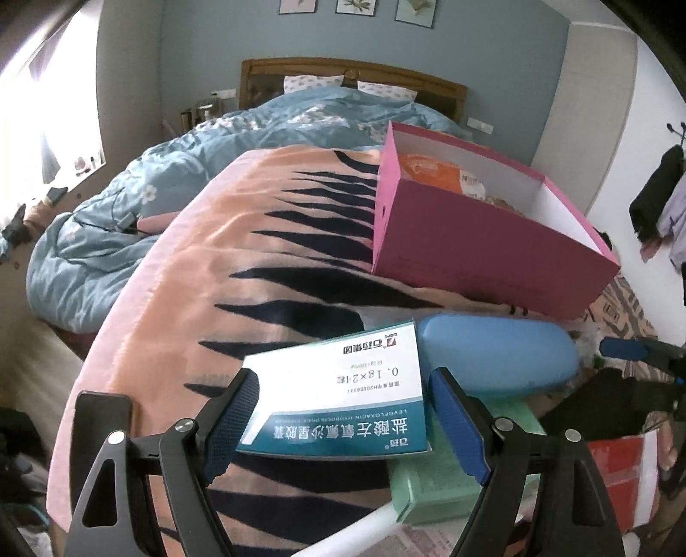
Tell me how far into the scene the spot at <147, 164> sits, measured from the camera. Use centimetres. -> 64 cm
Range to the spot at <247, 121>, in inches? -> 43 in
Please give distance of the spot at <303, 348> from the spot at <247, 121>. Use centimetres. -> 145 cm
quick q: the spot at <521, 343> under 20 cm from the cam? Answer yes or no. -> yes
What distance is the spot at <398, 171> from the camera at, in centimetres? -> 18 cm
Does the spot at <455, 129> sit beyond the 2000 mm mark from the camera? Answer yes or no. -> no
